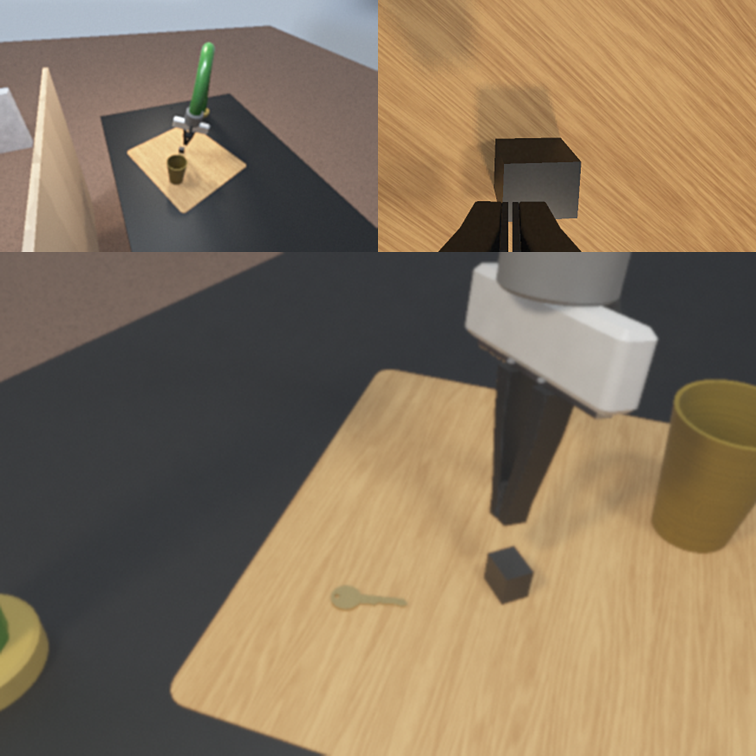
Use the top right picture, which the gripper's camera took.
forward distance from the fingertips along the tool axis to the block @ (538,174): 0.030 m
